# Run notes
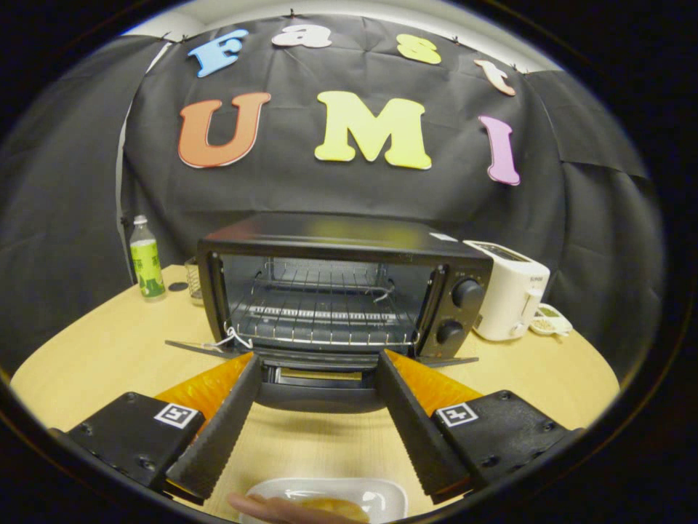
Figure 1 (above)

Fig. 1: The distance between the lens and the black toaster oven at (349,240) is 10 inches.
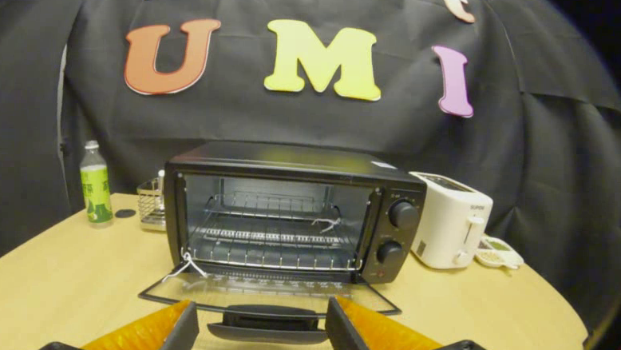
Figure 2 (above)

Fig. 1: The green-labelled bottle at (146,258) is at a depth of 14 inches.
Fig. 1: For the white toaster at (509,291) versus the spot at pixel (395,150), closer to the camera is the white toaster at (509,291).
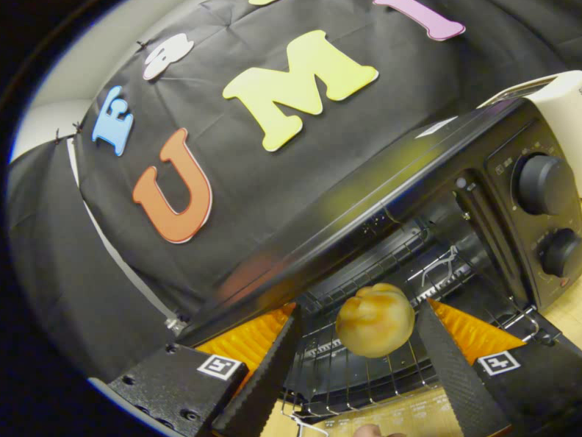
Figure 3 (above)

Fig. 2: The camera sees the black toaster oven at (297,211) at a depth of 20 inches.
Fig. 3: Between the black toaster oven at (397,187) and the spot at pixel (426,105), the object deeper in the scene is the spot at pixel (426,105).
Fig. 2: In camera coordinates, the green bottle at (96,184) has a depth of 16 inches.
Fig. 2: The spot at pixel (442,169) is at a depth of 32 inches.
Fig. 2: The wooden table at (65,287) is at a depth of 9 inches.
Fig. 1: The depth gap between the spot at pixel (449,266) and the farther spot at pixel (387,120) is 15 inches.
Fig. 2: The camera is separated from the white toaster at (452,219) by 16 inches.
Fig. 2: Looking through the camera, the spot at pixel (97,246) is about 14 inches away.
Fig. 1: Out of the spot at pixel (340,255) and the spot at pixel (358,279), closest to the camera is the spot at pixel (340,255).
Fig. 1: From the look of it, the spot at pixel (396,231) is 13 inches from the camera.
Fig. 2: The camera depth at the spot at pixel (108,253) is 14 inches.
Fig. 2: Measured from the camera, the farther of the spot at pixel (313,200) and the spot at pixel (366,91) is the spot at pixel (366,91).
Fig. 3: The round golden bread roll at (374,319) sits 6 inches from the camera.
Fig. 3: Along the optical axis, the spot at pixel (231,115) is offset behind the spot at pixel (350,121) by 4 inches.
